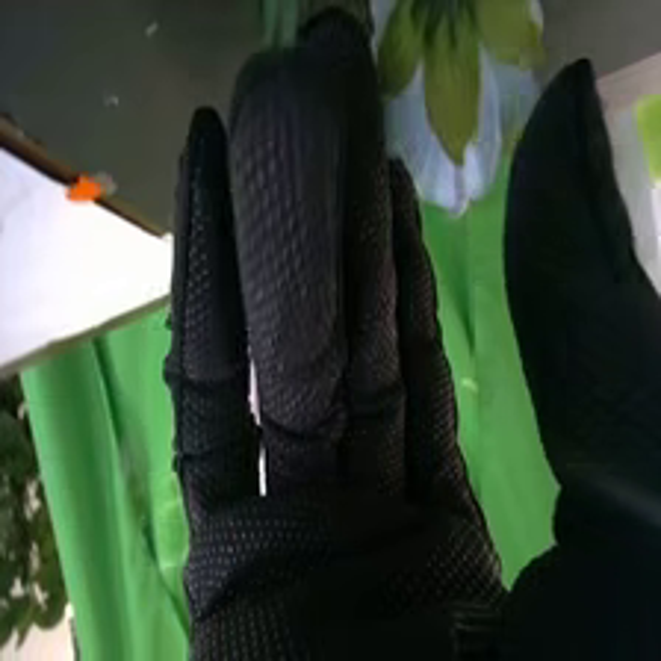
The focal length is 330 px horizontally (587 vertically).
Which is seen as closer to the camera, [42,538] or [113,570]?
[113,570]

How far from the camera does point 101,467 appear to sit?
1.158 m

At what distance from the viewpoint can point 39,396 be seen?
106.9 centimetres

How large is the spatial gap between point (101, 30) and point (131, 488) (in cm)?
136.6

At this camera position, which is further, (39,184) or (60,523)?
(60,523)

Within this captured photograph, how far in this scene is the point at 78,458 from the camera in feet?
3.639

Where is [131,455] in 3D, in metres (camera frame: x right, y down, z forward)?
(-0.745, 0.265, 1.219)

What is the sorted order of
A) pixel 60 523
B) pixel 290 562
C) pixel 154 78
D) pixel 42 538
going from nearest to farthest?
pixel 290 562 → pixel 154 78 → pixel 60 523 → pixel 42 538

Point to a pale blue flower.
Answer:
(441, 154)

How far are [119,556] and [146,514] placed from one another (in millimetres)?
108

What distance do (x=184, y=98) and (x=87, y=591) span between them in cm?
135.1

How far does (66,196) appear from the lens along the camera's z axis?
0.135 metres

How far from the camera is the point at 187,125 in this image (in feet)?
0.421

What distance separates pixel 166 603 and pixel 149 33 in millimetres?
1439

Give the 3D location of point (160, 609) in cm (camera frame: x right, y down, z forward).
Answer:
(-65.0, 59.5, 124.3)

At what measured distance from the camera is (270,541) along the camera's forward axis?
0.233 ft

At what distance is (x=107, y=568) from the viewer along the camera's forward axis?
1.147 m

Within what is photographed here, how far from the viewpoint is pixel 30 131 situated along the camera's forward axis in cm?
10.2
